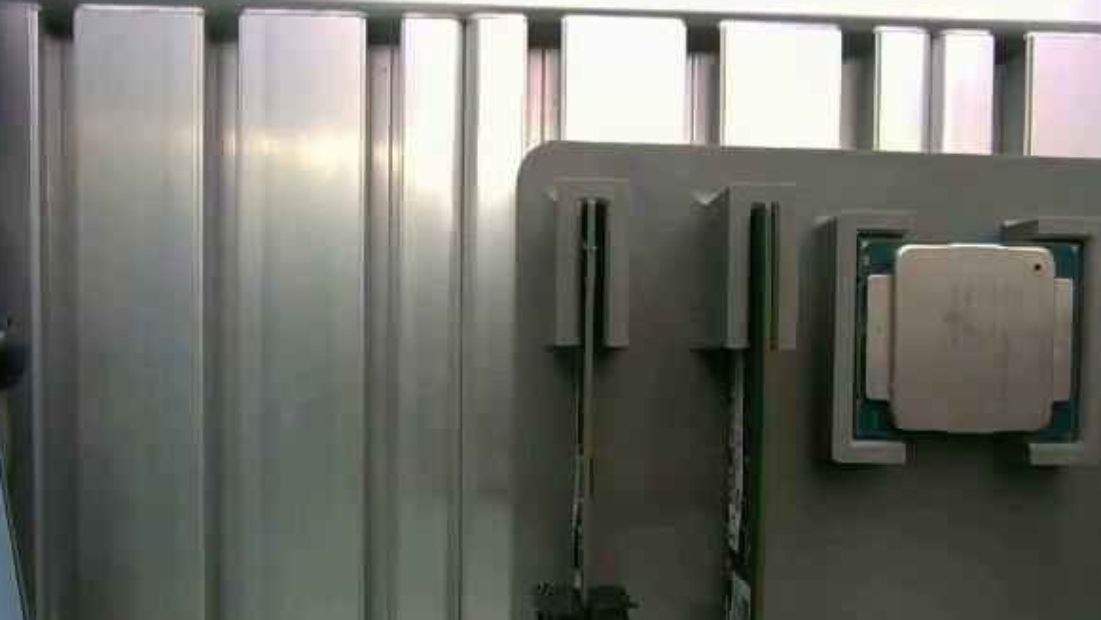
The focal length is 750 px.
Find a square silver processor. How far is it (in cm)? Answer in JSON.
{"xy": [973, 338], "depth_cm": 16.9}
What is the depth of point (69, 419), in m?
0.182
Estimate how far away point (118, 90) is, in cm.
18.1
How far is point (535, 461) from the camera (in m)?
0.182
